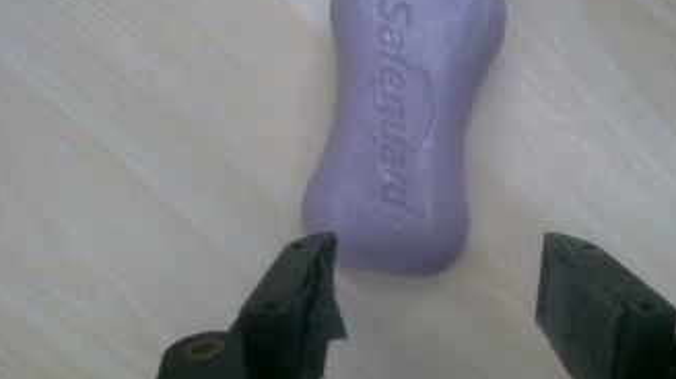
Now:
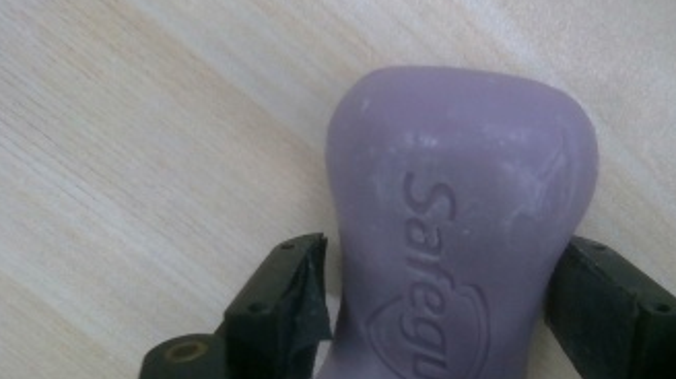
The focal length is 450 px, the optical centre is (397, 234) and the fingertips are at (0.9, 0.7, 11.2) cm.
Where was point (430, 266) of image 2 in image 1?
[394, 57]
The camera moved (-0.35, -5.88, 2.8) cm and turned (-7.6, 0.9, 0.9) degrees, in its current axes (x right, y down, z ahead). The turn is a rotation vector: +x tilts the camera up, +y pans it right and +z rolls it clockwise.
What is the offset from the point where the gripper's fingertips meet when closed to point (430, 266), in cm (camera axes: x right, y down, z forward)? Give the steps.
Match in image 1: (394, 57)
Lens distortion: small
Without the rotation = (394, 57) rotated by (7.6, -0.9, -0.9) degrees = (383, -16)
Parallax in y = -16 − 266 = -282 px
Pixels from centre = -16 − 234 = -250 px
Depth = (focal length × move down − pixels from centre × move ahead) / parallax = (450 × (-5.88) − (-250) × 2.8) / (-282) = (-2646 − (-700)) / (-282) = -1946 / (-282) = 6.9 cm
Right of the camera = (x − centre x) × depth / focal length = (430 − 397) × 6.9 / 450 = 0.5 cm
Down from the camera = (y − centre y) × depth / focal length = (266 − 234) × 6.9 / 450 = 0.5 cm
Offset = (right, down, depth) − fingertips = (0.5, 0.5, 6.9) − (0.9, 0.7, 11.2) = (-0.4, -0.2, -4.3) cm
Would closing now pinch that exact spot? maybe
